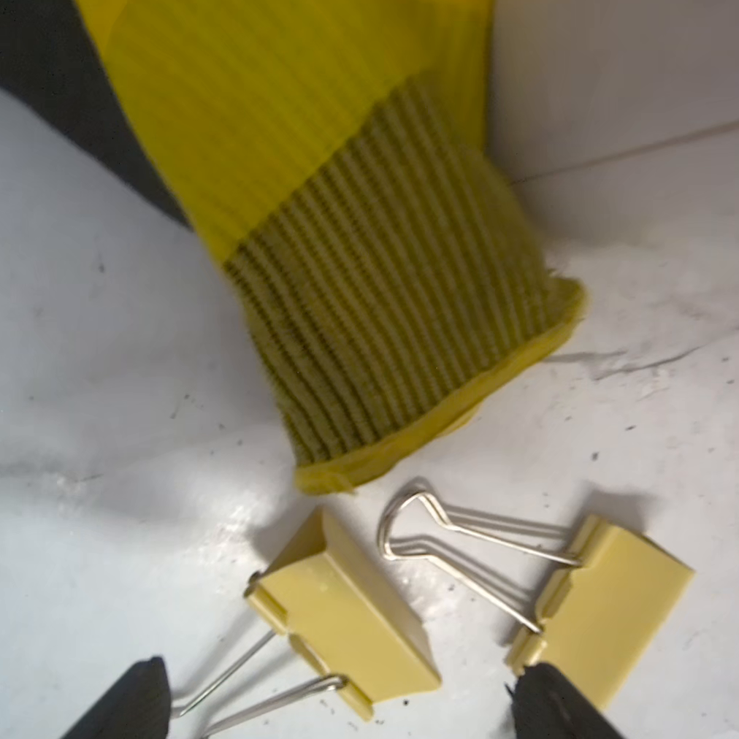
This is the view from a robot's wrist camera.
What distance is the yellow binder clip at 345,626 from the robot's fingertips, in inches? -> Roughly 1.1 in.
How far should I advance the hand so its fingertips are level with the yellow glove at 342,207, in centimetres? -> About 2.5 cm.
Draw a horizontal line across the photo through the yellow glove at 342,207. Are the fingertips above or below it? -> Below.
